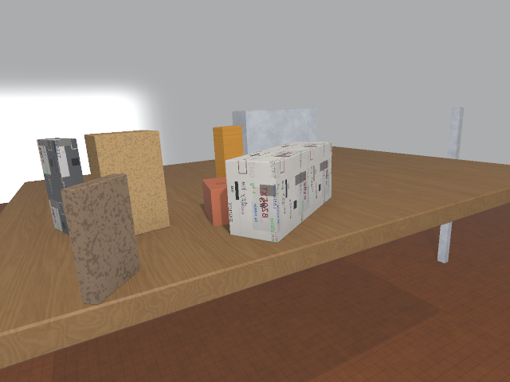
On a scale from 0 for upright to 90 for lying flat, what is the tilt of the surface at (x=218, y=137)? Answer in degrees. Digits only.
0

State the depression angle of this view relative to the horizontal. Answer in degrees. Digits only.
14

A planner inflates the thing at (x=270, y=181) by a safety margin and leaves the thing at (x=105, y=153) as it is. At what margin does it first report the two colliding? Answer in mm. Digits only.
97

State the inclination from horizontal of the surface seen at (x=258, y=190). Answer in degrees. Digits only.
90

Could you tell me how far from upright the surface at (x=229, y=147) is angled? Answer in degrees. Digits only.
0

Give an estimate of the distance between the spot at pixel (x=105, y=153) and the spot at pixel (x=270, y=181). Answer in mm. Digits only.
199

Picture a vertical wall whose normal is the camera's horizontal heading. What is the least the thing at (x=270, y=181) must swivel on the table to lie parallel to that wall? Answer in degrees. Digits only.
61

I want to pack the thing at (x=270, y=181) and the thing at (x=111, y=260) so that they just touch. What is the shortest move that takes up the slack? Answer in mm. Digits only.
120

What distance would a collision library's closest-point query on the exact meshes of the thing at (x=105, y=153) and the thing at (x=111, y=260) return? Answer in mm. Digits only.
90

